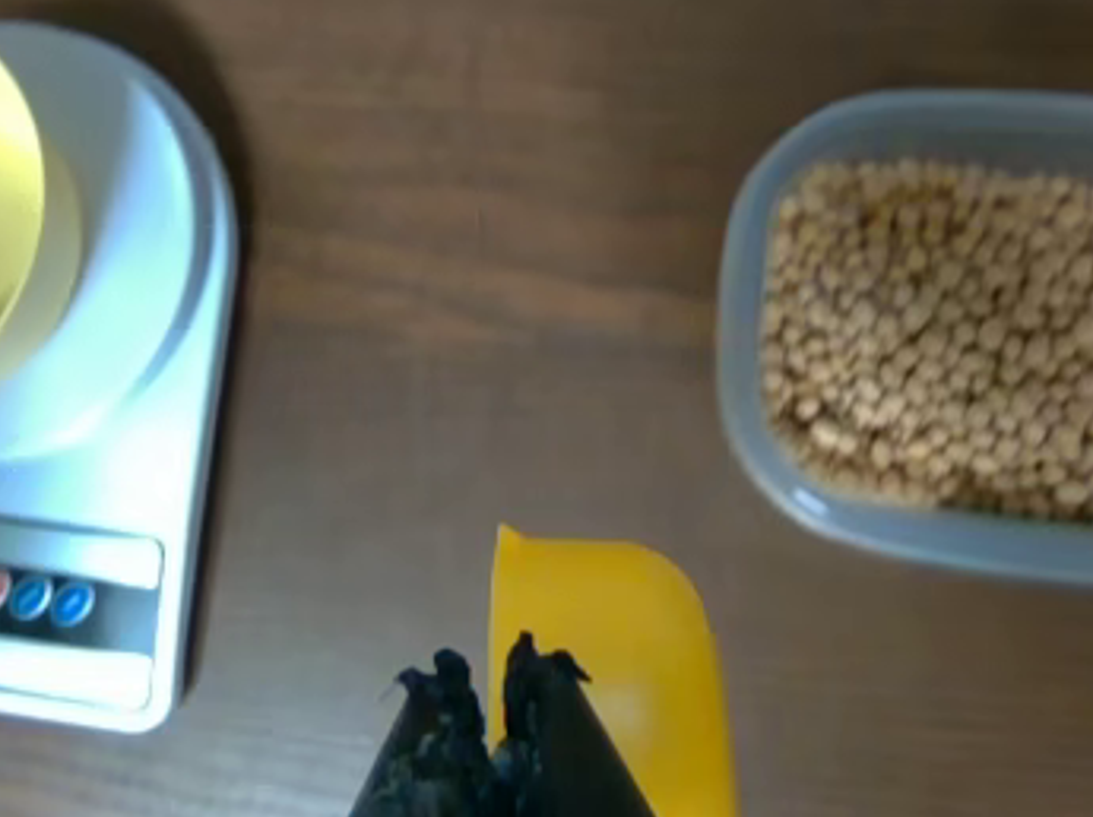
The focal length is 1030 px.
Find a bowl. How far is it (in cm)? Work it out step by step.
Location: (1085, 137)
Edges: (1046, 577), (1083, 97)
Size in the image = sqrt((1083 - 1046)^2 + (577 - 97)^2) = 481 px
True size: about 12.1 cm
Distance from the camera = focal length * true size / size in the image = 1030 * 12.1 / 481 = 25.9 cm
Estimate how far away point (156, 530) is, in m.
0.321
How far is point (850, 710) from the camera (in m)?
0.315
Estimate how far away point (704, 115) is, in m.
0.343
